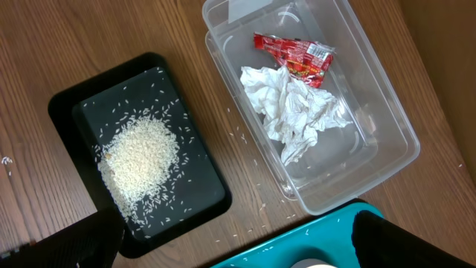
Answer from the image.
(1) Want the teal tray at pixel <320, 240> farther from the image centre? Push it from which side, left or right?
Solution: left
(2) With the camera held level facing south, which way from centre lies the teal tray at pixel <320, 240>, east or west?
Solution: west
